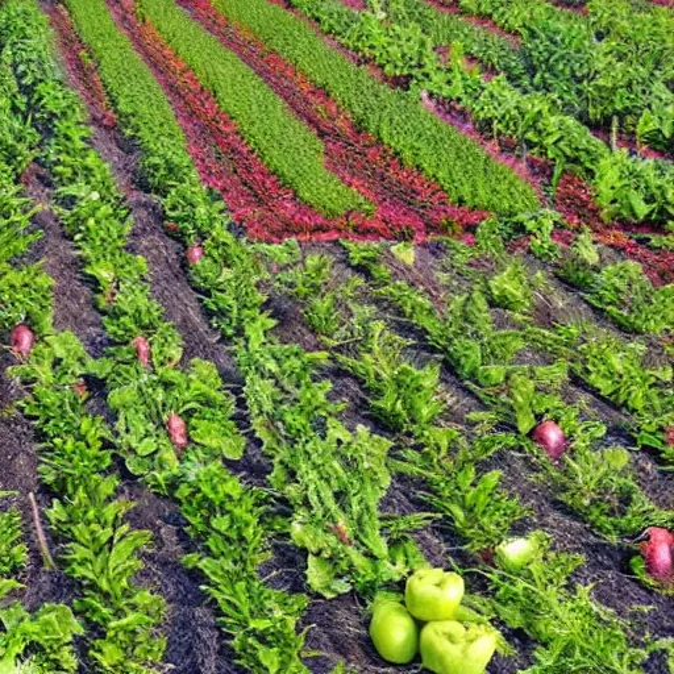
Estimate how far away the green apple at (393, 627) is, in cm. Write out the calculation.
Endpoints: (393, 600), (393, 664)
True size ≈ 32.3 cm
Apparent size = 664 - 600 = 64 px
Focal length ≈ 1030 px
Distance from the camera = focal length · true size / apparent size = 1030 · 32.3 / 64 = 519.8 cm
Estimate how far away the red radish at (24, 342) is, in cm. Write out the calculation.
Endpoints: (22, 323), (22, 357)
True size ≈ 24.6 cm
Apparent size = 357 - 323 = 34 px
Distance from the camera = focal length · true size / apparent size = 1030 · 24.6 / 34 = 745.2 cm
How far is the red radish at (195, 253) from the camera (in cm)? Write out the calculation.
Endpoints: (194, 244), (194, 264)
True size ≈ 17.9 cm
Apparent size = 264 - 244 = 20 px
Distance from the camera = focal length · true size / apparent size = 1030 · 17.9 / 20 = 921.9 cm
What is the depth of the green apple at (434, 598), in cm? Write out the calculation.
Endpoints: (404, 594), (464, 594)
True size ≈ 29.9 cm
Apparent size = 464 - 404 = 60 px
Distance from the camera = focal length · true size / apparent size = 1030 · 29.9 / 60 = 513.3 cm
